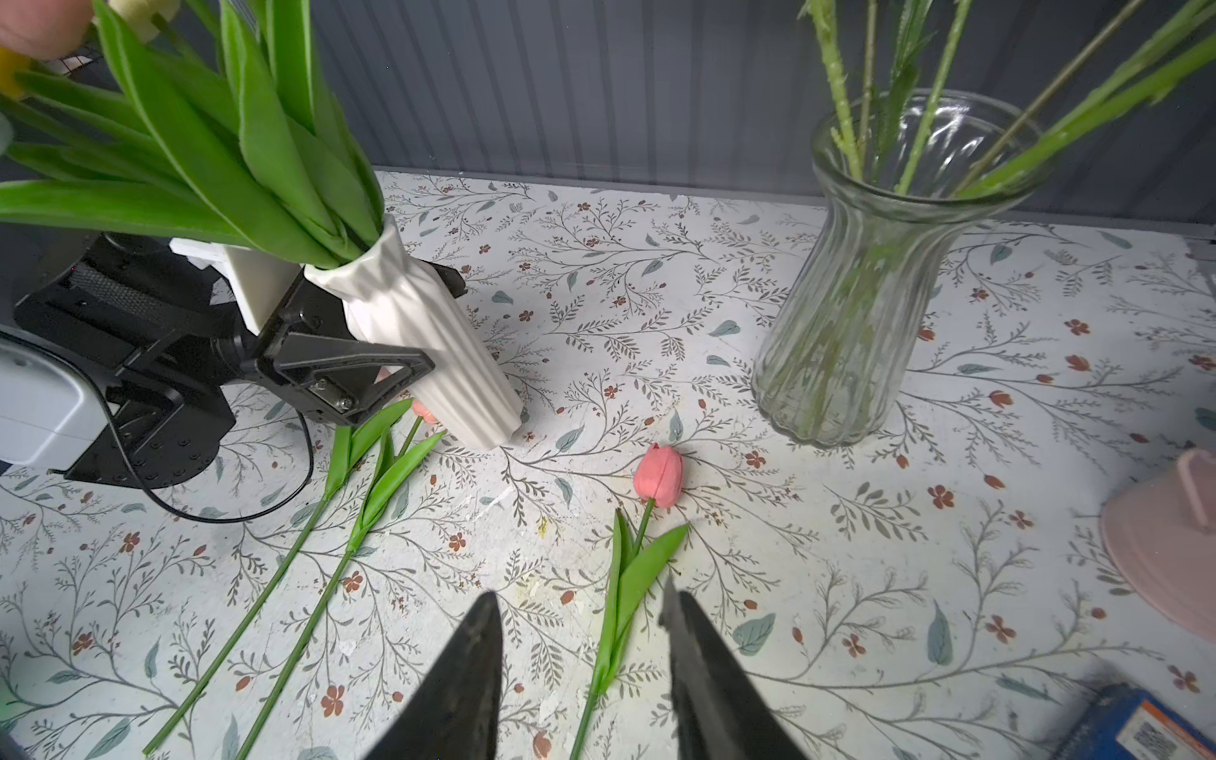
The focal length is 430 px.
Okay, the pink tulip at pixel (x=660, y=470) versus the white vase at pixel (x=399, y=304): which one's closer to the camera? The white vase is closer to the camera.
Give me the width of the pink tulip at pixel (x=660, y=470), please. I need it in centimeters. I'd estimate 3.4 cm.
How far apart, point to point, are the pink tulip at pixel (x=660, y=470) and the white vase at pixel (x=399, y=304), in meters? 0.208 m
